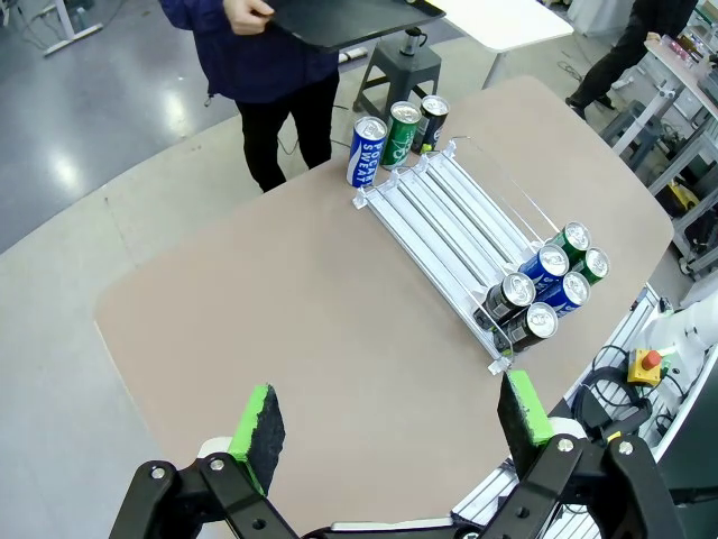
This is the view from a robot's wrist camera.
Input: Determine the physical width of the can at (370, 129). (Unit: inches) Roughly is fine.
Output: My estimate is 2 inches.
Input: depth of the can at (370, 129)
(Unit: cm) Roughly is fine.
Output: Somewhere near 61 centimetres.
